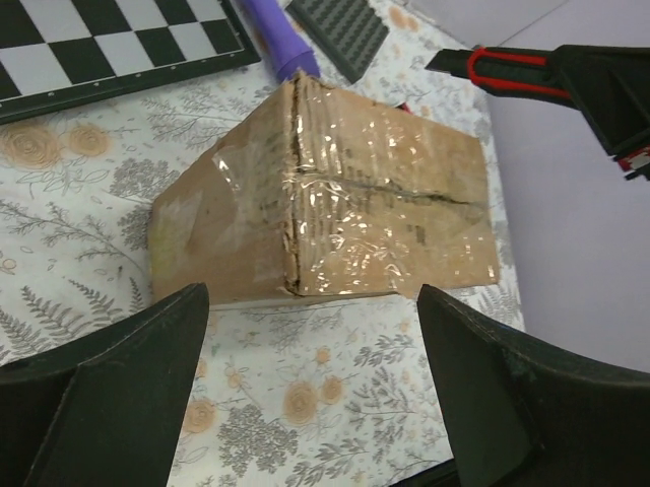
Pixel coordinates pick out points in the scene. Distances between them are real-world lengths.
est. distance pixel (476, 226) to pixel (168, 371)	20.6 cm
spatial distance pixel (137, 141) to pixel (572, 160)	70.7 cm
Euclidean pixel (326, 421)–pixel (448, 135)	30.9 cm
